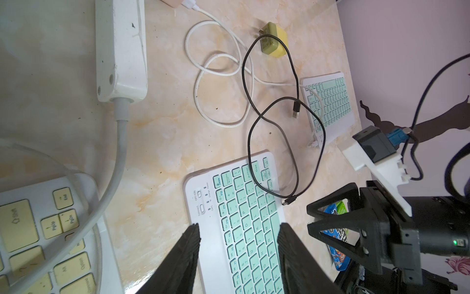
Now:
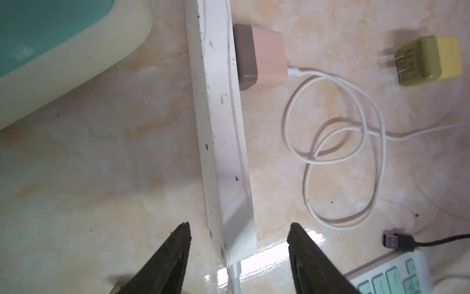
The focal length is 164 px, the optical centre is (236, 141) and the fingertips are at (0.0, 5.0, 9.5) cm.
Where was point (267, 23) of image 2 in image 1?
out of view
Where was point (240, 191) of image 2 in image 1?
[135, 37]
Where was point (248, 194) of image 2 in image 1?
[141, 44]
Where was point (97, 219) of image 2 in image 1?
out of view
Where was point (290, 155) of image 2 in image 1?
[186, 61]
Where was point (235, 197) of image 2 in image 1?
[130, 38]
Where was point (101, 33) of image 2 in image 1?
out of view
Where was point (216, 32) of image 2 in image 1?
out of view
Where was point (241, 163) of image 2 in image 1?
[138, 17]
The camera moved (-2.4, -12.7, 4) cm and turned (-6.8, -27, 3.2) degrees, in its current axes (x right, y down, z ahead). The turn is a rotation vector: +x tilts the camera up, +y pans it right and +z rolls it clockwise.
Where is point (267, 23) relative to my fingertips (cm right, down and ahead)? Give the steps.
Match in image 1: out of view, so can't triangulate
Depth by eye ≈ 15.9 cm
Right of the camera ≈ 3.0 cm
Down from the camera ≈ -10.6 cm
Offset = (right, down, depth) − fingertips = (3.0, -10.6, 15.9) − (0.0, 5.0, 9.5) = (3.0, -15.6, 6.4) cm
Between the fingers? no
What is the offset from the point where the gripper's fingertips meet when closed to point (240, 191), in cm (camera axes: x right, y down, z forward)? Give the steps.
Match in image 1: (135, 37)
Lens distortion: small
Corrected for the turn = (135, 37) rotated by (6.8, 27, -3.2) degrees = (214, 31)
Disparity in y = 31 − 191 = -160 px
Pixels from centre = 31 − 141 = -110 px
Depth = (focal length × move down − pixels from centre × move ahead) / disparity = (164 × (-12.7) − (-110) × 4) / (-160) = (-2082.8 − (-440)) / (-160) = -1642.8 / (-160) = 10.3 cm
Right of the camera = (x − centre x) × depth / focal length = (240 − 236) × 10.3 / 164 = 0.3 cm
Down from the camera = (y − centre y) × depth / focal length = (191 − 141) × 10.3 / 164 = 3.1 cm
Offset = (right, down, depth) − fingertips = (0.3, 3.1, 10.3) − (0.0, 5.0, 9.5) = (0.3, -1.9, 0.8) cm
Between the fingers? no
